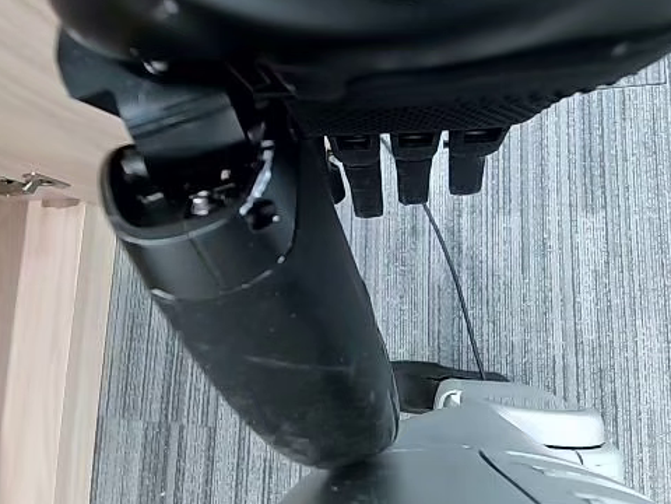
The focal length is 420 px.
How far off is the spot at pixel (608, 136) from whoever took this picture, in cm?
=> It's about 54 centimeters away.
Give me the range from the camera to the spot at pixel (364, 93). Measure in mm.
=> 59 millimeters or so.
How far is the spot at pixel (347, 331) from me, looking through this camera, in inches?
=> 3 inches.
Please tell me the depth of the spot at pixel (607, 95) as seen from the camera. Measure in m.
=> The depth is 0.55 meters.
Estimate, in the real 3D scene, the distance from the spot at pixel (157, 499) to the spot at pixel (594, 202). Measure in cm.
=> ~73 centimeters
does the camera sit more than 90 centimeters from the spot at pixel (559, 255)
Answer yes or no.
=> No.
